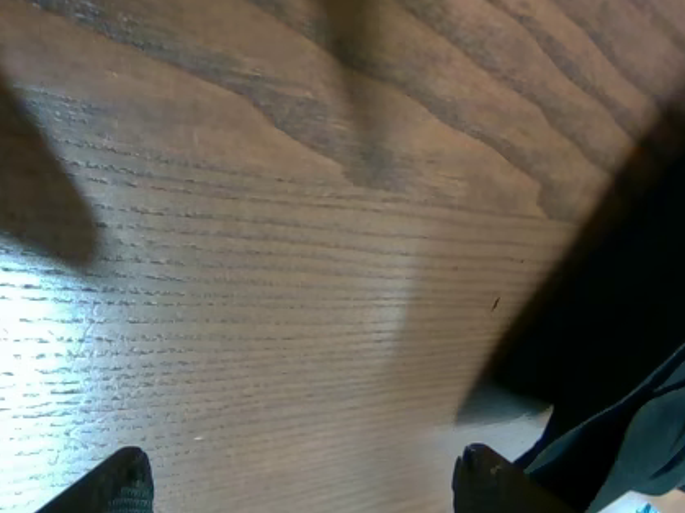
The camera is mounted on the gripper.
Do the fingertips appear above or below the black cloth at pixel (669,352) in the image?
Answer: In the image, the fingertips are below the black cloth at pixel (669,352).
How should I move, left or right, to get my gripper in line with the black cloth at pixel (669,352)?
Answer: I'd say right.
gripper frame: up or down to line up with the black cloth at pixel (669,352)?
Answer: In the end effector's frame, the vertical direction toward the black cloth at pixel (669,352) is down.
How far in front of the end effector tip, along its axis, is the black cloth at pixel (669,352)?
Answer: The black cloth at pixel (669,352) is 8.7 cm ahead.
